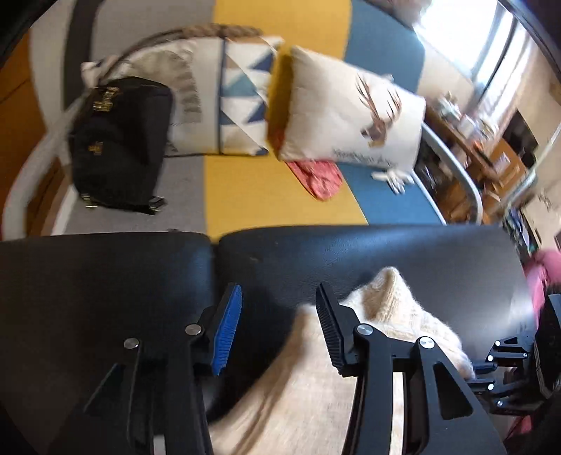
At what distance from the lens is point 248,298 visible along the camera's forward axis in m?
0.179

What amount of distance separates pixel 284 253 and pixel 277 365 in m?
0.108

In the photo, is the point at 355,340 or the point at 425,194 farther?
the point at 425,194

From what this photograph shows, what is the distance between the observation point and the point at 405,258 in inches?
9.30

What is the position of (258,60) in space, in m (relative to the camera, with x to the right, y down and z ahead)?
(-0.039, -0.389, 0.362)

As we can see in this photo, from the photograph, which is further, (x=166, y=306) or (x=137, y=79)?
(x=137, y=79)

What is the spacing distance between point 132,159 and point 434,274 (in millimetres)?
529

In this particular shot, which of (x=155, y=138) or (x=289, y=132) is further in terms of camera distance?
(x=289, y=132)

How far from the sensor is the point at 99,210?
0.354m

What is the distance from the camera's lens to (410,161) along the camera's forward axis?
65.9cm

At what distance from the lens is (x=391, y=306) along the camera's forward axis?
14.6 centimetres

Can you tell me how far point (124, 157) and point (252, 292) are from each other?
0.356 meters

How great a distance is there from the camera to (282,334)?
6.61 inches

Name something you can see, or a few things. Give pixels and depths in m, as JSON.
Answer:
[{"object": "black leather", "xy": [105, 280], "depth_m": 0.154}, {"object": "triangle-patterned cushion", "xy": [242, 95], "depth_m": 0.408}, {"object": "deer-print cushion", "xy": [351, 116], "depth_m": 0.486}, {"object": "black bag", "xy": [119, 147], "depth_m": 0.306}, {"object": "sofa", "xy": [245, 189], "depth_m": 0.491}, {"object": "red cloth", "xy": [319, 179], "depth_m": 0.546}]

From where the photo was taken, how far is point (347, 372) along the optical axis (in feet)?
0.207

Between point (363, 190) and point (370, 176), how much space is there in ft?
0.304

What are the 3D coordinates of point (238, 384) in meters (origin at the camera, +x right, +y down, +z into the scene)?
(-0.029, 0.117, 0.139)

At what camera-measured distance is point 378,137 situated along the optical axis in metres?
0.548
